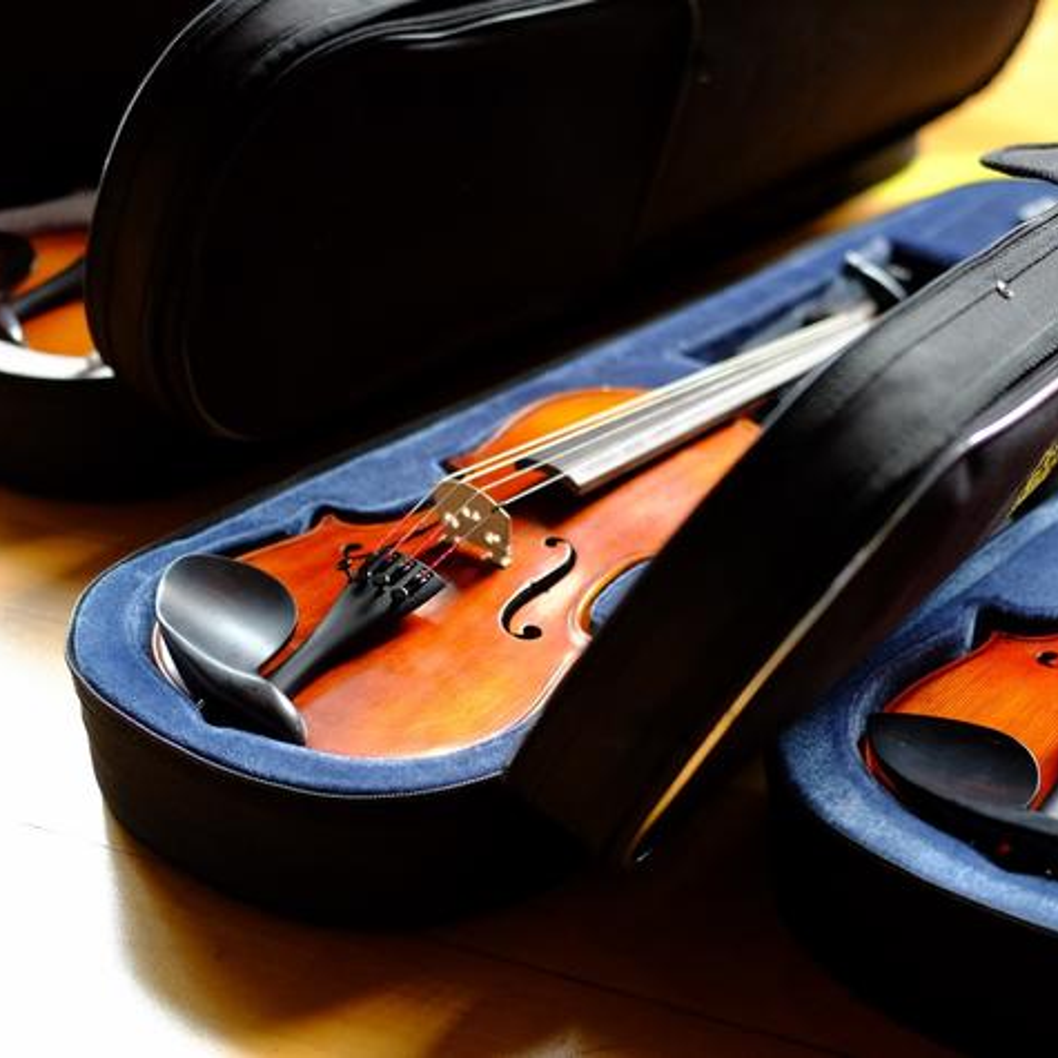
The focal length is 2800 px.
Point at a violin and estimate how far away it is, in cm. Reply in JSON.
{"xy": [493, 564], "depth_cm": 122.3}
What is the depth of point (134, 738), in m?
1.124
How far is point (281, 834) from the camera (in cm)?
111.5
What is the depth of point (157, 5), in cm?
150.0
